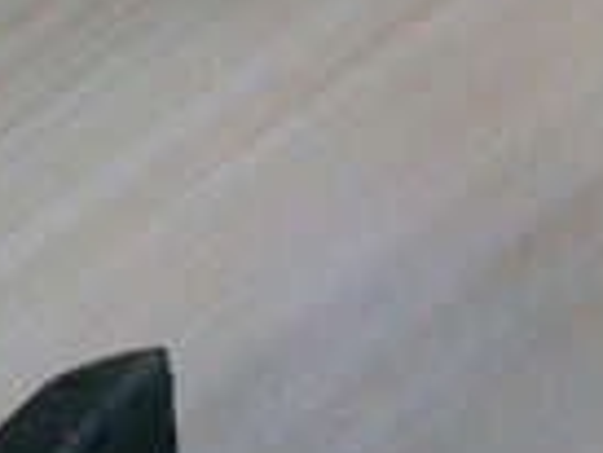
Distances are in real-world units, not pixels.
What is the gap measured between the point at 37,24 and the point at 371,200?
75 mm

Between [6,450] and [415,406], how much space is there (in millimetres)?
74

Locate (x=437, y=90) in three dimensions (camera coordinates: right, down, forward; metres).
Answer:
(0.024, -0.024, 0.168)

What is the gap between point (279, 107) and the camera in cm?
17.2

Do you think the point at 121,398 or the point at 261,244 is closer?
the point at 121,398

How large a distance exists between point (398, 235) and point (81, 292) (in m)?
0.051

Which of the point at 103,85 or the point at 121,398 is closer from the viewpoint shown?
the point at 121,398

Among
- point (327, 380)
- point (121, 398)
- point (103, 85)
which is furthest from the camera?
point (103, 85)

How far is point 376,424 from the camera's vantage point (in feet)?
0.456

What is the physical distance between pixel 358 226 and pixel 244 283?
0.067ft

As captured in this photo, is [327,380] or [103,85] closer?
[327,380]

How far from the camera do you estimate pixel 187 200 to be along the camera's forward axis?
0.540 ft

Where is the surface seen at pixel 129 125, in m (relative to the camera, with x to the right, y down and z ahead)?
(-0.029, -0.017, 0.175)

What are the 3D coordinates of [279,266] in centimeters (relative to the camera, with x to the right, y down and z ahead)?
(-0.3, 0.7, 15.5)

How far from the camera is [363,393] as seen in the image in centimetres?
14.2

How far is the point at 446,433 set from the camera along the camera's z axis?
0.136 metres

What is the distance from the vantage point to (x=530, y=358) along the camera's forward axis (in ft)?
0.459

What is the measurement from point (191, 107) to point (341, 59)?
0.091ft

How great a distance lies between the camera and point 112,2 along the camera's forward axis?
0.191 metres

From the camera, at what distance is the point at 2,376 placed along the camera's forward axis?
0.153 metres

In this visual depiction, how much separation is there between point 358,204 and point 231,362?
0.034 metres

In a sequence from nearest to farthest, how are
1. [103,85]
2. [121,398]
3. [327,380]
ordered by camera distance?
[121,398] → [327,380] → [103,85]

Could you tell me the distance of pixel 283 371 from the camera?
0.146 meters
